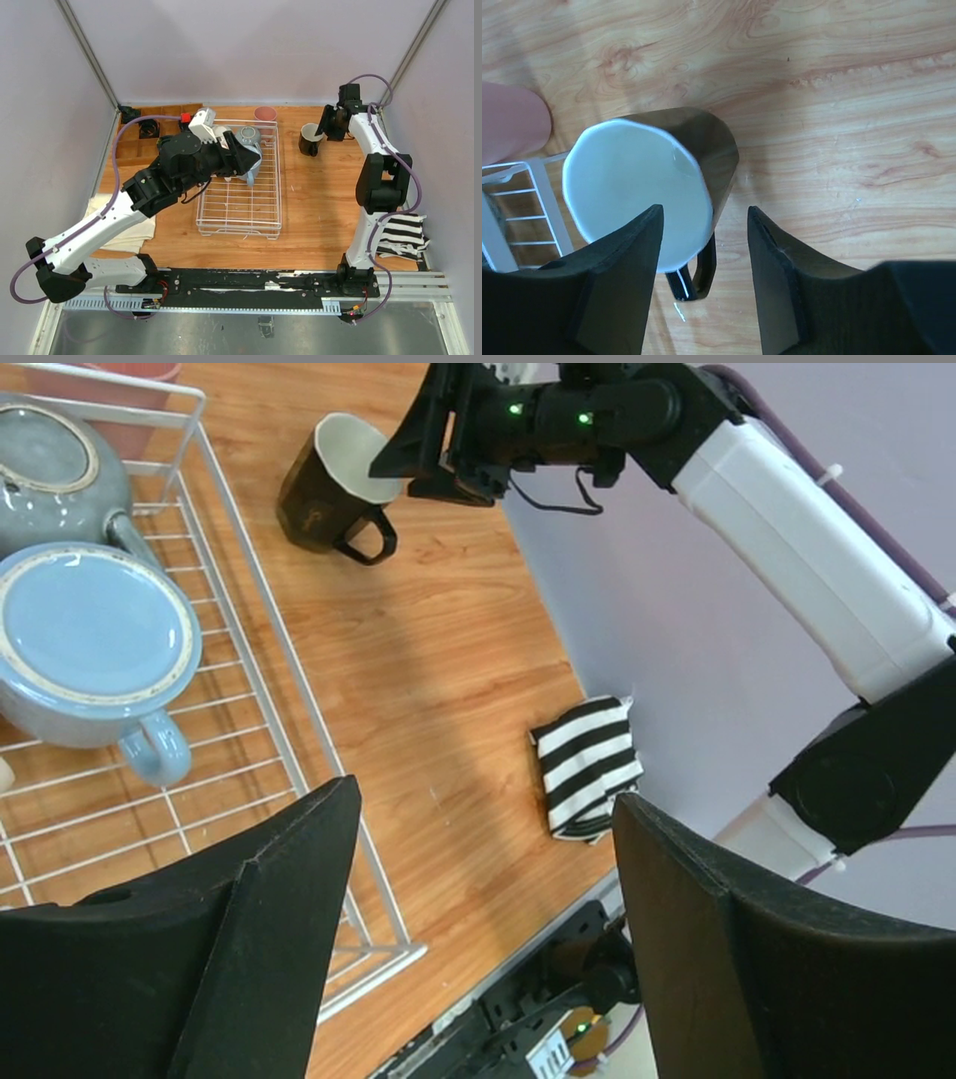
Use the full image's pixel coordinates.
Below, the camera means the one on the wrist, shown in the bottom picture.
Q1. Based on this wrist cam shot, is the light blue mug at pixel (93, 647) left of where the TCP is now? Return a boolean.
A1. true

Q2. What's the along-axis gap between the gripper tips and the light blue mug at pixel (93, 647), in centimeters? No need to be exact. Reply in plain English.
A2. To be level with the light blue mug at pixel (93, 647), the gripper must still advance 14 centimeters.

